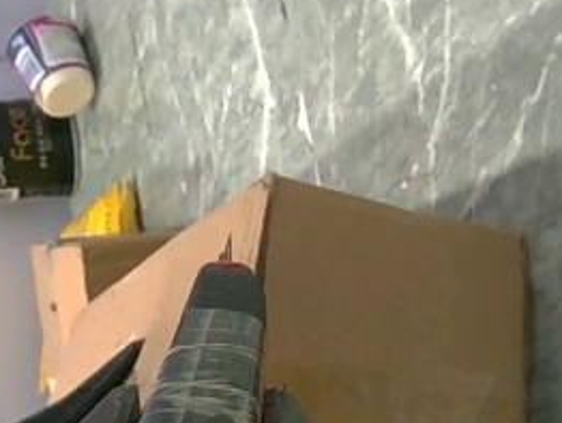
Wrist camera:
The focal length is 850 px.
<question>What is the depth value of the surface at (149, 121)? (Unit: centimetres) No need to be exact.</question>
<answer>The surface at (149, 121) sits about 65 cm away.</answer>
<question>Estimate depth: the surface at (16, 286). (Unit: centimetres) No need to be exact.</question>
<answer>That's 89 cm.</answer>
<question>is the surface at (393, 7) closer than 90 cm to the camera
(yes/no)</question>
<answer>yes</answer>
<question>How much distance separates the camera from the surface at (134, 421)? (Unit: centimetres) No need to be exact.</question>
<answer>The depth is 12 cm.</answer>
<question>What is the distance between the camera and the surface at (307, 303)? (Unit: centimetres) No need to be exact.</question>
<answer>I'd estimate 27 cm.</answer>
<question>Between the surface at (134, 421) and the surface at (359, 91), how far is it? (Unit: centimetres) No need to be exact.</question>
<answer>Around 29 cm.</answer>
